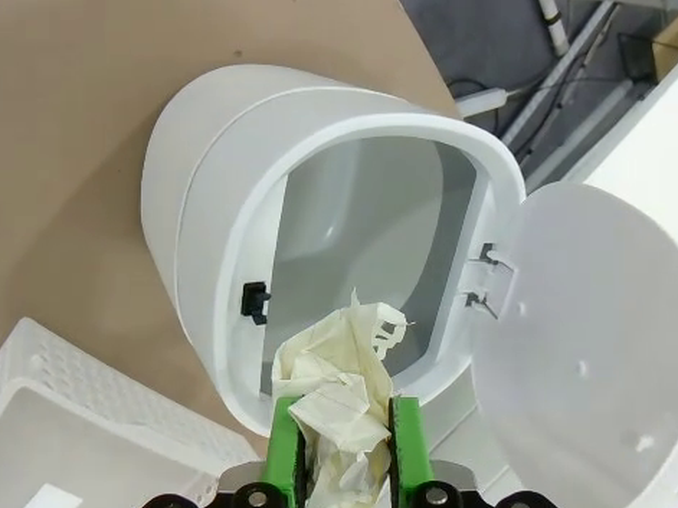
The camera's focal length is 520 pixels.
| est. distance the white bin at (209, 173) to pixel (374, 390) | 8.9 centimetres |
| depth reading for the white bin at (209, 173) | 16.9 centimetres |
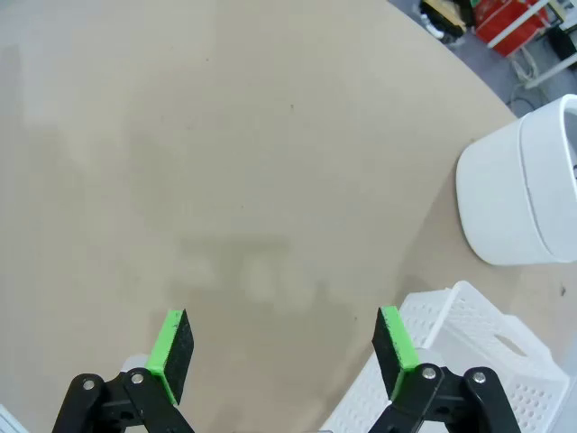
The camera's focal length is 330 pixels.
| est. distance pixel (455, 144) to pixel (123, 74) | 32.9 centimetres |
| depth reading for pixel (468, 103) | 31.5 centimetres |
